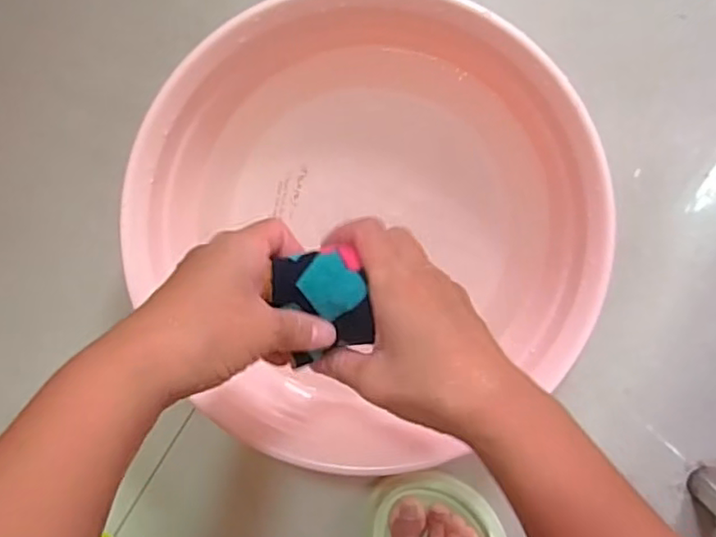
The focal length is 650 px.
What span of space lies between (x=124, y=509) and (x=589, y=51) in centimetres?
54.1

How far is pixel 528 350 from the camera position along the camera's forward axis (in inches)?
17.90

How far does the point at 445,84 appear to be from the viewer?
1.557ft

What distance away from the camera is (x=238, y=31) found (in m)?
0.424

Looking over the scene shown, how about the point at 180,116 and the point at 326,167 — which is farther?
the point at 326,167

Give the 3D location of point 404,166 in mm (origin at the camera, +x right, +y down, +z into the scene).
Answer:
(36, -80, 504)

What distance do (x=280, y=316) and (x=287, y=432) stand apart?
6.30 inches

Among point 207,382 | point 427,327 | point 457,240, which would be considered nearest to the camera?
point 207,382

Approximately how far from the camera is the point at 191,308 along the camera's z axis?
279 mm

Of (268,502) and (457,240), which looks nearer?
(457,240)

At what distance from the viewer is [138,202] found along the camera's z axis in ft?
1.441

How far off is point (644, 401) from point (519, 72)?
289mm

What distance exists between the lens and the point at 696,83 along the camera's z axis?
0.507 meters

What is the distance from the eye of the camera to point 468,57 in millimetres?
433

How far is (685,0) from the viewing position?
494 millimetres

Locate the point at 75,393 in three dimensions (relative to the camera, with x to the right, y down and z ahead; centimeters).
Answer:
(-10.8, 4.7, 24.9)

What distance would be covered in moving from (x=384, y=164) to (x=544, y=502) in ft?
0.956

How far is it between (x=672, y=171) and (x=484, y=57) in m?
0.197

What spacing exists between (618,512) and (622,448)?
0.262 metres

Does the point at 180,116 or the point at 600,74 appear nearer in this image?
the point at 180,116

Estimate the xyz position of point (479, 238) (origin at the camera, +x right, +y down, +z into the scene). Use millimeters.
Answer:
(93, -24, 497)

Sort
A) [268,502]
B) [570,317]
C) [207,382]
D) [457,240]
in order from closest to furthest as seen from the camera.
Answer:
[207,382], [570,317], [457,240], [268,502]

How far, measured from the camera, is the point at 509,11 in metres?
0.511
